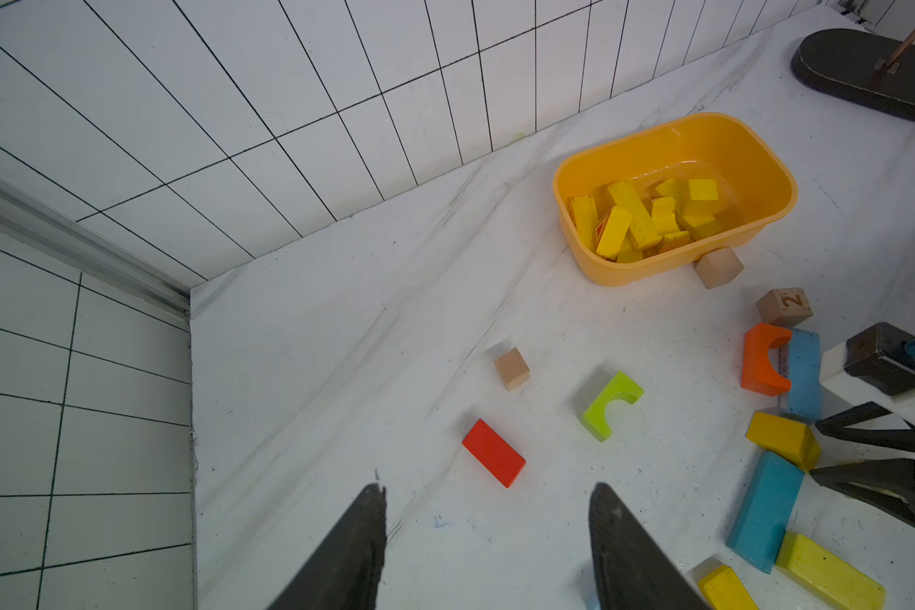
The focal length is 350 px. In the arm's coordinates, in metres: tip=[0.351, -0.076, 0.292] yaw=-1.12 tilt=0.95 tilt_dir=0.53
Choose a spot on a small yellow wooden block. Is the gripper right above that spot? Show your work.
Small yellow wooden block: pixel (837, 580)
Spot straight below the gripper: (509, 494)
Error right in the image ≈ 0.250 m
Error up in the image ≈ -0.058 m
Image right, in the arm's axes = (cos(yaw), sin(yaw)) = (cos(-1.12), sin(-1.12)) = (0.436, -0.900)
Image up, in the arm's axes = (-sin(yaw), cos(yaw)) = (0.900, 0.436)
Move = error right × image right + error up × image up = 0.250 × (0.436, -0.900) + (-0.058) × (0.900, 0.436) = (0.057, -0.250) m
New position = tip + move = (0.351, -0.076) + (0.057, -0.250) = (0.408, -0.326) m
Length of the move = √(0.057² + (-0.250)²) = 0.256 m
Lined up (within 0.02 m)? 0.256 ≥ 0.02, so no
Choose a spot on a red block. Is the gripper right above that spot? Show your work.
Red block: pixel (487, 446)
Spot straight below the gripper: (509, 494)
Error right in the image ≈ -0.019 m
Error up in the image ≈ 0.039 m
Image right, in the arm's axes = (cos(yaw), sin(yaw)) = (cos(-1.12), sin(-1.12)) = (0.436, -0.900)
Image up, in the arm's axes = (-sin(yaw), cos(yaw)) = (0.900, 0.436)
Move = error right × image right + error up × image up = -0.019 × (0.436, -0.900) + 0.039 × (0.900, 0.436) = (0.027, 0.034) m
New position = tip + move = (0.351, -0.076) + (0.027, 0.034) = (0.378, -0.042) m
Length of the move = √(0.027² + 0.034²) = 0.043 m
Lined up (within 0.02 m)? 0.043 ≥ 0.02, so no
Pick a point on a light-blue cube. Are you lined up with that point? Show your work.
Light-blue cube: pixel (754, 538)
Spot straight below the gripper: (509, 494)
Error right in the image ≈ 0.207 m
Error up in the image ≈ -0.032 m
Image right, in the arm's axes = (cos(yaw), sin(yaw)) = (cos(-1.12), sin(-1.12)) = (0.436, -0.900)
Image up, in the arm's axes = (-sin(yaw), cos(yaw)) = (0.900, 0.436)
Move = error right × image right + error up × image up = 0.207 × (0.436, -0.900) + (-0.032) × (0.900, 0.436) = (0.061, -0.200) m
New position = tip + move = (0.351, -0.076) + (0.061, -0.200) = (0.412, -0.276) m
Length of the move = √(0.061² + (-0.200)²) = 0.209 m
Lined up (within 0.02 m)? 0.209 ≥ 0.02, so no
